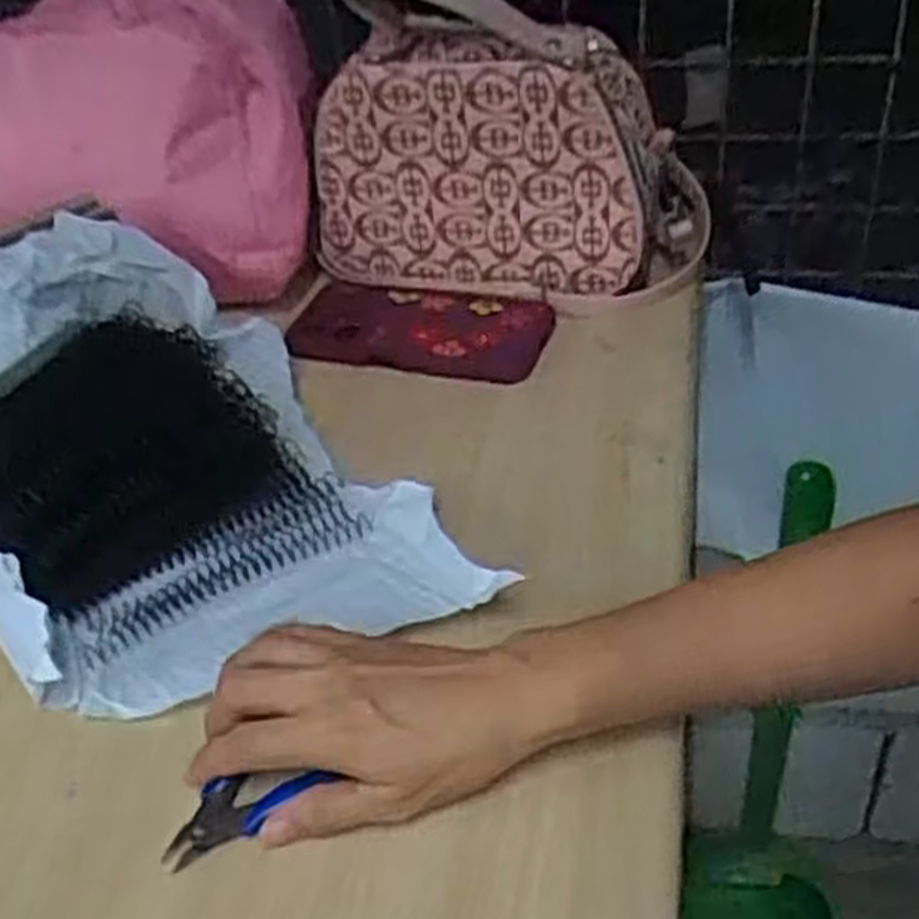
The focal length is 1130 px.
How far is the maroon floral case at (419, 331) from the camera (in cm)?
73.8
